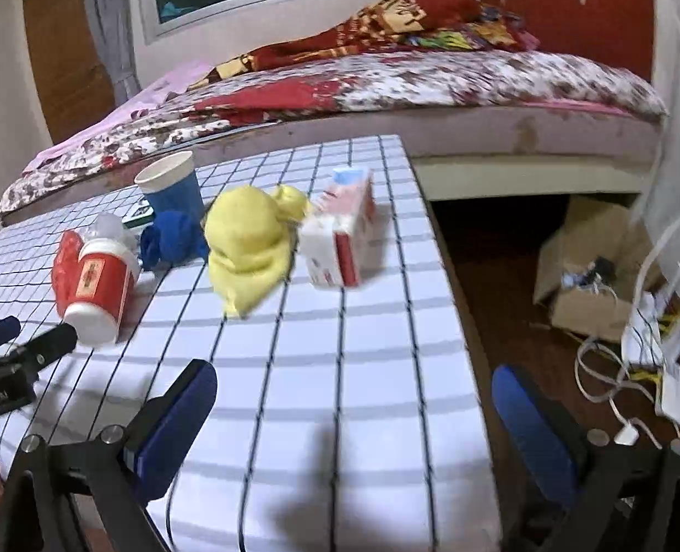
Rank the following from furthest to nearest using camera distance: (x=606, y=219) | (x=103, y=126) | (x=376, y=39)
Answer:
(x=376, y=39), (x=103, y=126), (x=606, y=219)

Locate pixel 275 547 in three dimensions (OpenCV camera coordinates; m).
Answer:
(-0.032, 0.129, 0.120)

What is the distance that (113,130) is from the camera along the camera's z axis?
22.86 inches

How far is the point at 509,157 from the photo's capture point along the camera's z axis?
1.904 ft

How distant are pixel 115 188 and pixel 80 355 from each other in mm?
539

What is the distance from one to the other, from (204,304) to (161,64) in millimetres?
2165

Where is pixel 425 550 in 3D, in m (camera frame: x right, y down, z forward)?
(0.036, 0.122, 0.110)

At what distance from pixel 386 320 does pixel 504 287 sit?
70.0cm

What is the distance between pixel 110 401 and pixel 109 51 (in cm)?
228.2

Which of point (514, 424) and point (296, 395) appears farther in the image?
point (296, 395)

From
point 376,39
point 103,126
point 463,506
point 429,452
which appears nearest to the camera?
point 463,506

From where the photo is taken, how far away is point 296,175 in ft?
1.392

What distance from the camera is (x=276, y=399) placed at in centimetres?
18.6

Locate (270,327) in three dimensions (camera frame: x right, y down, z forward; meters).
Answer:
(-0.049, 0.036, 0.231)

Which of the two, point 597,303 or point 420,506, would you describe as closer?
point 420,506

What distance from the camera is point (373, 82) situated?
533 mm

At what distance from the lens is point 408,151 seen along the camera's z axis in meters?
0.581

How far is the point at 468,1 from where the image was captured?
3.034ft

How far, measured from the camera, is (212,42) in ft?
5.142

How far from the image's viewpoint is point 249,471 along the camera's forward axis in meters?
0.151

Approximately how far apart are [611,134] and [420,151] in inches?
17.93

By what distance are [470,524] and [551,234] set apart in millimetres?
982

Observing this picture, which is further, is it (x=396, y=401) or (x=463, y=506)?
(x=396, y=401)
